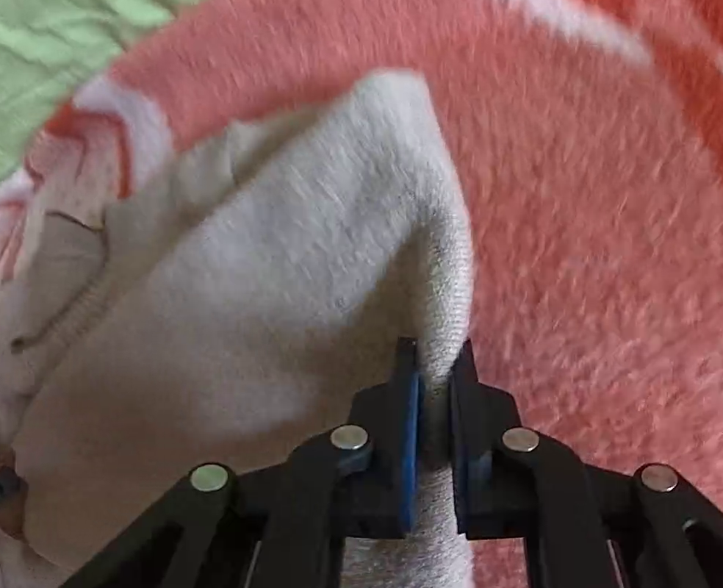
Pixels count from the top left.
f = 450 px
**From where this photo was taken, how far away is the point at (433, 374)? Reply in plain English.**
Close to 0.106 m.

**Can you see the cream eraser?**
no

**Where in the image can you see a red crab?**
I don't see a red crab.

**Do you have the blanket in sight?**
yes

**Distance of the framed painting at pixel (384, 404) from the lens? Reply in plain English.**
I can't answer that: there isn't a framed painting in the photo.

